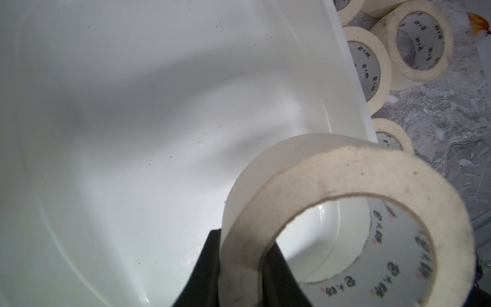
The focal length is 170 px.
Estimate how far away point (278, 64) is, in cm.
24.1
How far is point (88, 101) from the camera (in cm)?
20.7
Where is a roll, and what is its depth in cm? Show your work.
Pixel: (369, 52)
Edge pixels: (361, 28), (384, 102)
Span in the image = √((384 - 361)² + (102 - 28)²) = 77 px
Actual span ≈ 9.6 cm
Depth = focal length × actual span / span in the image = 170 × 9.6 / 77 = 21.2 cm
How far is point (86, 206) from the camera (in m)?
0.199
